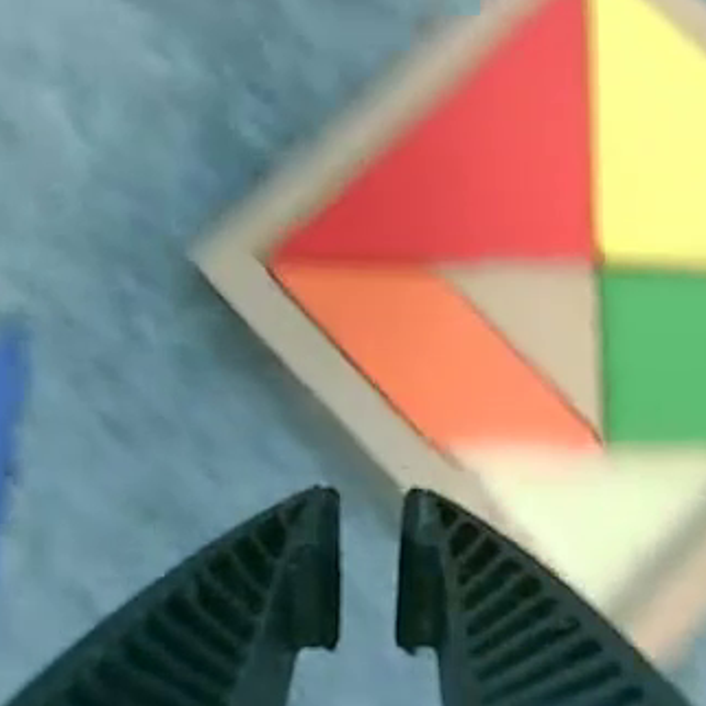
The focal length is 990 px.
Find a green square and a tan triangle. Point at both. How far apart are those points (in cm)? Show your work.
Green square: at (685, 336), depth ≈ 20.1 cm
Tan triangle: at (542, 308), depth ≈ 20.2 cm
Gap across the image ≈ 2.9 cm
Depth gap = 20.2 - 20.1 = 0.1 cm
Distance = √(gap across the image² + depth gap²) = √(2.9² + 0.1²) = 2.9 cm
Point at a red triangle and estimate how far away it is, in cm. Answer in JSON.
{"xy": [485, 178], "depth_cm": 20.6}
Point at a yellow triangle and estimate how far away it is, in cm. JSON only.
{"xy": [704, 183], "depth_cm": 20.8}
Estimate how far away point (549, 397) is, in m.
0.20
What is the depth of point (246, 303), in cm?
20.1
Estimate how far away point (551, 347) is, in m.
0.20
